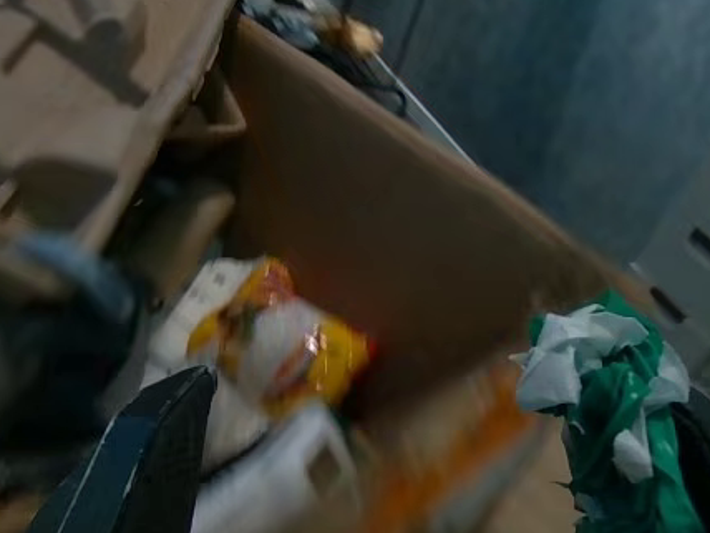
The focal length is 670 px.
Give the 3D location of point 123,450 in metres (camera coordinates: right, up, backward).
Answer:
(-0.028, -0.022, -0.080)

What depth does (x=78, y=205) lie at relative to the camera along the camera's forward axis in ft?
0.954

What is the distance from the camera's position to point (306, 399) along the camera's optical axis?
0.375 m

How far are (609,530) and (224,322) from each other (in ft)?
1.071

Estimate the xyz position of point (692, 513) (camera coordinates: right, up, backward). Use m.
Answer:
(0.039, -0.029, -0.077)

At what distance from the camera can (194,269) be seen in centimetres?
41.0

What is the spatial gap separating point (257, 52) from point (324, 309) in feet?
0.534

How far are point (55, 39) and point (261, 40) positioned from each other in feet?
0.381

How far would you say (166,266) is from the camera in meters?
0.381

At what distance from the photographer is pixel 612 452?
8.0cm

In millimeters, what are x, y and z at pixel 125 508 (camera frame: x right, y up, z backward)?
(-25, -26, -72)

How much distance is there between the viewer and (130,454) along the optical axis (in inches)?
3.12

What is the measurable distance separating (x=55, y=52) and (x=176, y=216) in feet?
0.348

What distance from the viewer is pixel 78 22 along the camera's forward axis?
1.150ft

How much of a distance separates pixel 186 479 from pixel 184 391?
12mm

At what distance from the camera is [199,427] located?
10.2cm

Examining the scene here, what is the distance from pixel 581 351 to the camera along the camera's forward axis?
0.088 m

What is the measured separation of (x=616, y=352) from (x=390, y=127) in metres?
0.303
